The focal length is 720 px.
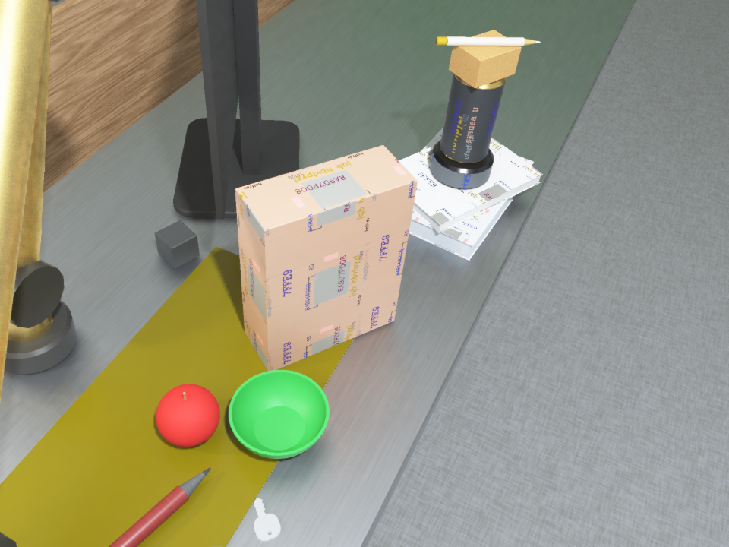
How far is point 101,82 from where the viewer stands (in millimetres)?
1252

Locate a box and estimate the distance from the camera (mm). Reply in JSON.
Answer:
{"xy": [484, 61], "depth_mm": 846}

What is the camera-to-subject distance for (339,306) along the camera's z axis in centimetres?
78.1

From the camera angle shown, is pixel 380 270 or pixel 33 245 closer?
pixel 33 245

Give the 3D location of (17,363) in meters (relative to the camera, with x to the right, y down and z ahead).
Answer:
(-0.366, 0.095, 0.755)

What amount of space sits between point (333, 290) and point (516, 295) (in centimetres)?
122.9

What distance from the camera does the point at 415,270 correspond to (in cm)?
92.7

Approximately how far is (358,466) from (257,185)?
11.78 inches

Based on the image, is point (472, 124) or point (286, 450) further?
point (472, 124)

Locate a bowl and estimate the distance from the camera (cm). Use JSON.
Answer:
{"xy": [279, 413], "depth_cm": 75.8}

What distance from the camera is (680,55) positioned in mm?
2898

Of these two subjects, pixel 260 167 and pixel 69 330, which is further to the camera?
pixel 260 167

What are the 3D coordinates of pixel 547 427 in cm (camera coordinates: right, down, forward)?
(41.7, 35.0, 162.8)

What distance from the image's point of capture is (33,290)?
2.329 ft

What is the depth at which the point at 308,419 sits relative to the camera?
0.75m

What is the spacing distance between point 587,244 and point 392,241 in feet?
4.76

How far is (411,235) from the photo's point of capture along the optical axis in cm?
97.3

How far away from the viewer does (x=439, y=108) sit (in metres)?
1.19

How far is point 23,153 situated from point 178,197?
1.362ft
